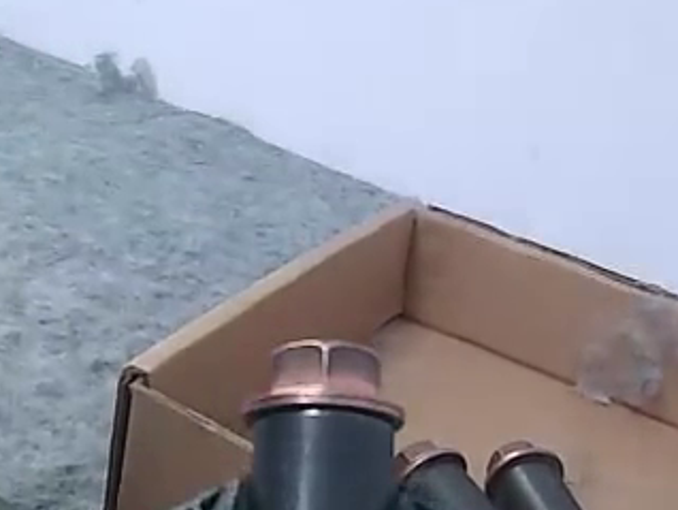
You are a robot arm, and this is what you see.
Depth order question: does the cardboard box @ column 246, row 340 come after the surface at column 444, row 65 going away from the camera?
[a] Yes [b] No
b
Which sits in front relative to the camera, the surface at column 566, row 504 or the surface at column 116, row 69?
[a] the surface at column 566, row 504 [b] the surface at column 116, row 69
a
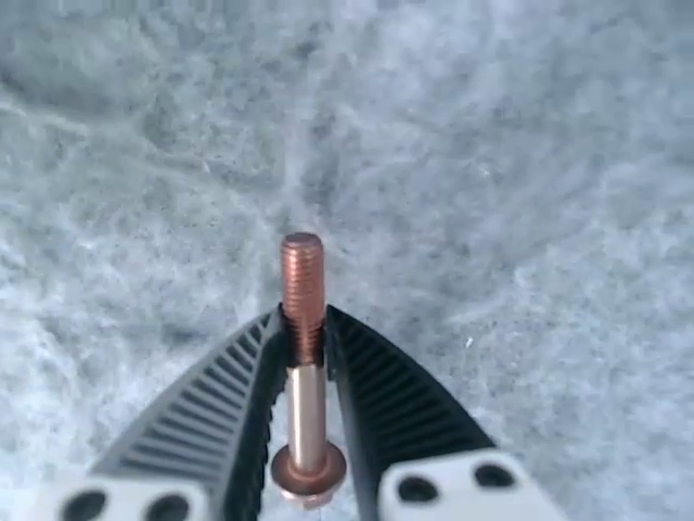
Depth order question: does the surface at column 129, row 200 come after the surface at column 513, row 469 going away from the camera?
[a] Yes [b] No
a
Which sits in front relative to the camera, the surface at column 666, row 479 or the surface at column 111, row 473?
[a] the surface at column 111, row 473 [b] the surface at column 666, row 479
a
